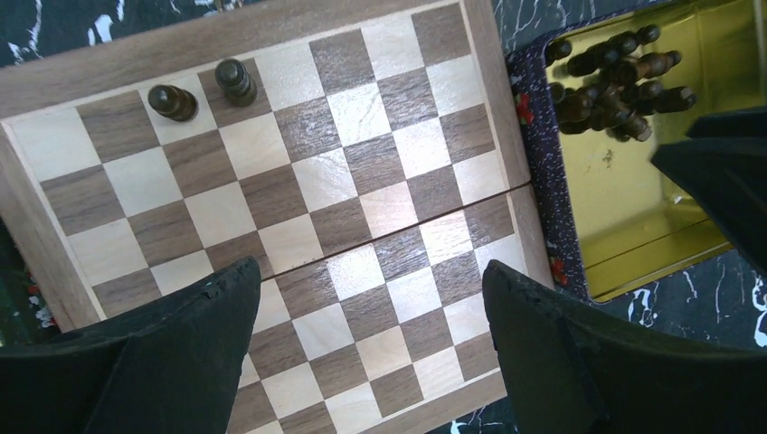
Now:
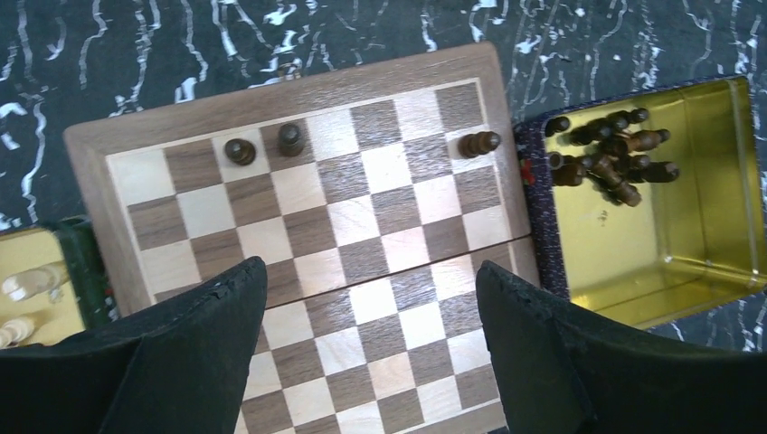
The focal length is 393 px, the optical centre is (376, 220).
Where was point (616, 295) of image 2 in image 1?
[624, 242]
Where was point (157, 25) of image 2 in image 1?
out of view
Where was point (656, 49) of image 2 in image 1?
out of view
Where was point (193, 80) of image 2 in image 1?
[107, 19]
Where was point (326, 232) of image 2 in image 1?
[294, 197]
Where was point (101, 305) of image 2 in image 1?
[22, 306]
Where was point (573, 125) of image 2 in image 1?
[574, 51]
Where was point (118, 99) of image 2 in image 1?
[13, 46]
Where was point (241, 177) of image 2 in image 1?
[183, 137]
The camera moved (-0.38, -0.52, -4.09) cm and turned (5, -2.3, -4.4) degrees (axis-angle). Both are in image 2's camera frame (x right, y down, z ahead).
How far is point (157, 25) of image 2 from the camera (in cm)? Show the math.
In image 1: out of view, so can't triangulate
Depth ≈ 26.1 cm
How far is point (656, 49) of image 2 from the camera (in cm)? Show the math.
In image 1: out of view, so can't triangulate
Depth ≈ 32.5 cm
